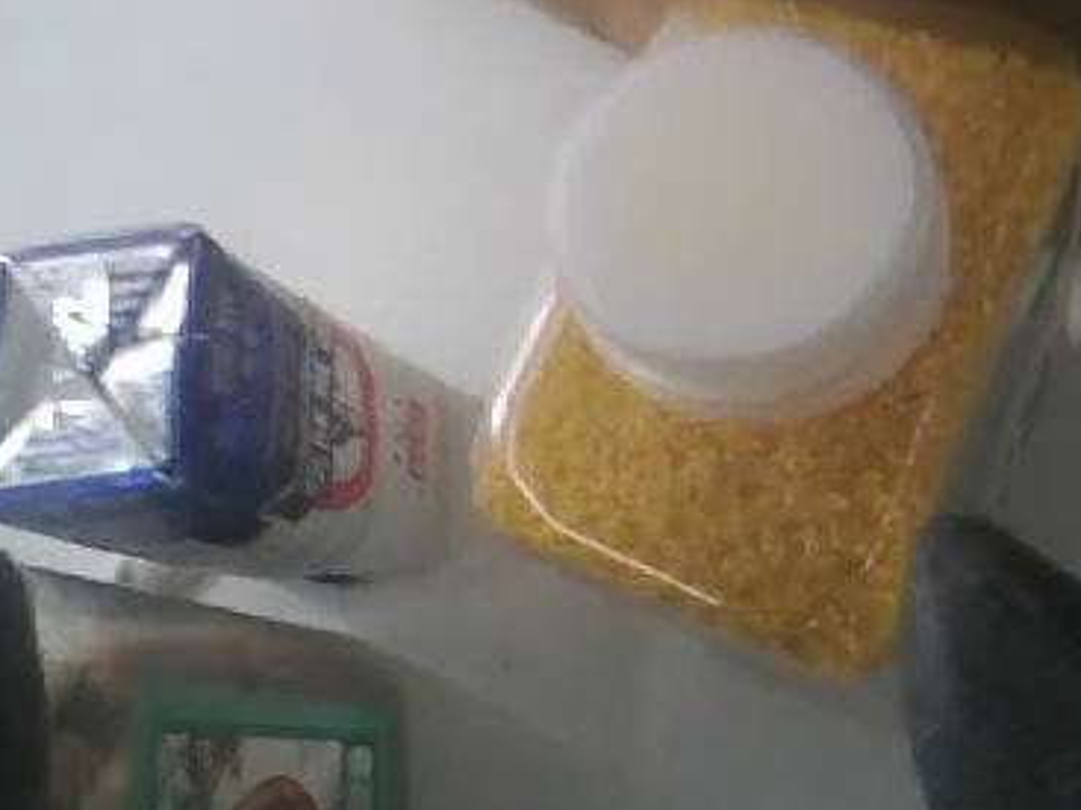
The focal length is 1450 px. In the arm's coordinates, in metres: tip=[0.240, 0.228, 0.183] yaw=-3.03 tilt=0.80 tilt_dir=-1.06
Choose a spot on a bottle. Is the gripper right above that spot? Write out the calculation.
Bottle: at (793, 325)
Where the gripper would land: (767, 753)
Error right in the picture ≈ 0.026 m
Error up in the picture ≈ 0.036 m
Picture right, in the arm's axes = (cos(yaw), sin(yaw)) = (cos(-3.03), sin(-3.03)) = (-0.994, -0.111)
Picture up, in the arm's axes = (-sin(yaw), cos(yaw)) = (0.111, -0.994)
Move = error right · picture right + error up · picture up = 0.026 · (-0.994, -0.111) + 0.036 · (0.111, -0.994) = (-0.022, -0.039) m
Target = tip + move = (0.240, 0.228) + (-0.022, -0.039) = (0.218, 0.189) m
Length of the move = √((-0.022)² + (-0.039)²) = 0.045 m
Lined up (within 0.02 m)? 0.045 ≥ 0.02, so no
